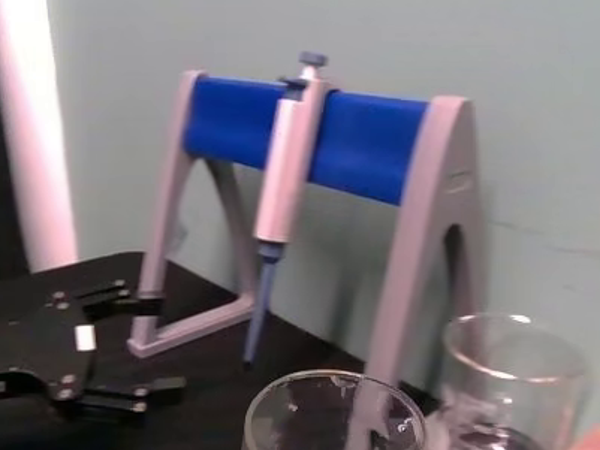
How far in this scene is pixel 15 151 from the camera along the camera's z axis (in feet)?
3.22

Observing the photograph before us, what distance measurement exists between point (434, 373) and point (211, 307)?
0.29m

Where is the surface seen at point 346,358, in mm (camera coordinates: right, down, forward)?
(47, 135, 588)

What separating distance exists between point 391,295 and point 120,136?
2.038 feet

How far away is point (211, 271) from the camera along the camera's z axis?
76.3 cm

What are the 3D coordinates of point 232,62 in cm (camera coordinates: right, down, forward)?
(-7.3, -17.6, 64.9)

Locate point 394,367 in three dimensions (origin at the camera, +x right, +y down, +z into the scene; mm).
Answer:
(61, 92, 375)

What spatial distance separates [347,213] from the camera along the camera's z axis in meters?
0.57

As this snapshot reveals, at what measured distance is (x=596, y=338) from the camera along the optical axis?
16.08 inches

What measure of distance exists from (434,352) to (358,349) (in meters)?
0.09

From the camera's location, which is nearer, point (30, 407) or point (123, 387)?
point (123, 387)

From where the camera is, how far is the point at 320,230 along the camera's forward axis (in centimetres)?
60.0

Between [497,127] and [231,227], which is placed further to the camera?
[231,227]

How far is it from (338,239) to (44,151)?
652mm

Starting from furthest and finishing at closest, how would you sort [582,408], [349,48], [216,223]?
[216,223] > [349,48] > [582,408]

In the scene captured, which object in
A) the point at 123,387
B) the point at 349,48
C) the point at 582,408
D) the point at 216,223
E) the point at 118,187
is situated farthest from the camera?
the point at 118,187

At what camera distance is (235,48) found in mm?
643

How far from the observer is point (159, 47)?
75.2 cm

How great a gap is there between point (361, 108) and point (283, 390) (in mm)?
282

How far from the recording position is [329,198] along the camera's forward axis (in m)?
0.58

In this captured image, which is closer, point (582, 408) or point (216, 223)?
point (582, 408)

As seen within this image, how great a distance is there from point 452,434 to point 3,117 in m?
0.87

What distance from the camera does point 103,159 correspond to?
0.93 metres
